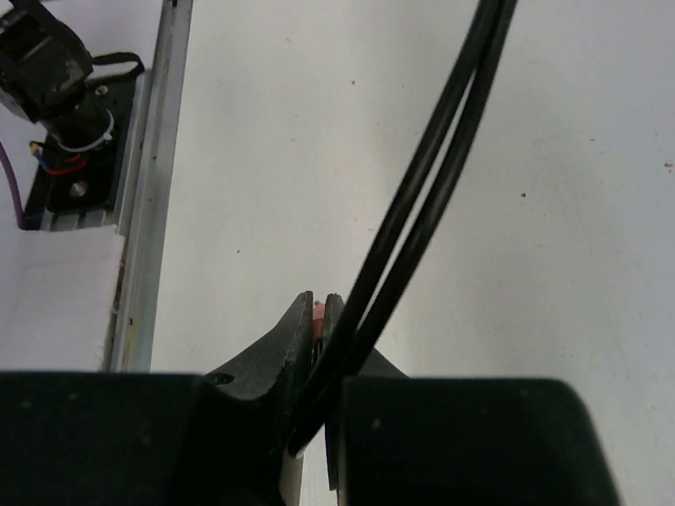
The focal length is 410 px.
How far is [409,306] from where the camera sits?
1.150 feet

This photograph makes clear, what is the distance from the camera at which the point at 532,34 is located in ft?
1.583

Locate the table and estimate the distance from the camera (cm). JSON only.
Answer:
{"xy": [527, 265], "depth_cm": 36.0}

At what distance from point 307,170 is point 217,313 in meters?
0.167

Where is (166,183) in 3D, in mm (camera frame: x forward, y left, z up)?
(422, 176, 77)

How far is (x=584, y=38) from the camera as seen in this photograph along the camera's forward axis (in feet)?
1.556

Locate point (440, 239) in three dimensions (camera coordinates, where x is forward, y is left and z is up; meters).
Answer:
(0.375, -0.093, 0.018)

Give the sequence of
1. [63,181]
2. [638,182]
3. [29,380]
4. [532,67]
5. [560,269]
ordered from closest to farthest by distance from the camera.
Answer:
[29,380], [560,269], [638,182], [63,181], [532,67]

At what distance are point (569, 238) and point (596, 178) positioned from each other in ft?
0.249

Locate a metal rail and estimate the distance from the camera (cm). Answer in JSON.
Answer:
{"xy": [149, 179], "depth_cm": 42.6}

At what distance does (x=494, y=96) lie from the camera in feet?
1.460

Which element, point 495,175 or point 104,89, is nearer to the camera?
point 495,175

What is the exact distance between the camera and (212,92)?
0.473 metres

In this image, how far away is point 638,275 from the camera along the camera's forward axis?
0.349 meters

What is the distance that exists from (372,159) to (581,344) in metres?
0.249

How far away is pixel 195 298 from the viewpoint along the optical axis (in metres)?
0.365

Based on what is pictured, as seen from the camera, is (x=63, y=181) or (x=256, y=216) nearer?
(x=256, y=216)

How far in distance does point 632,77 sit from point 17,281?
0.660 m

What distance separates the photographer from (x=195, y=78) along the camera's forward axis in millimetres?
485
